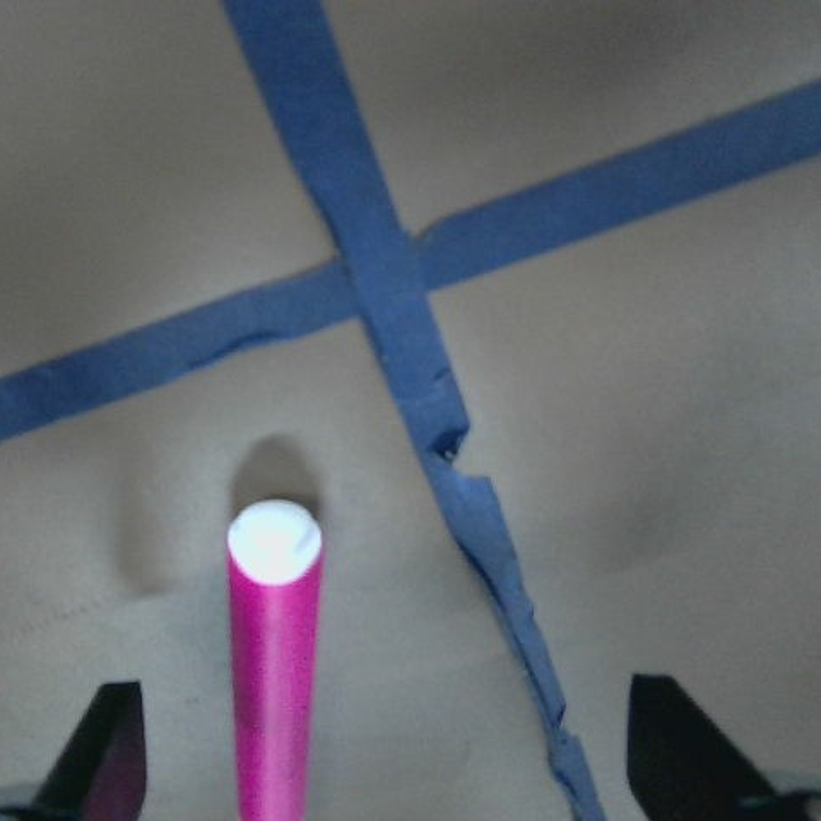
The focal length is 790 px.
**Question:** For a straight-on approach to the pink pen near [272, 659], what lateral and vertical repositioning does the gripper need first?
Options: left 21 millimeters, then up 18 millimeters | right 21 millimeters, then up 18 millimeters
**Answer:** left 21 millimeters, then up 18 millimeters

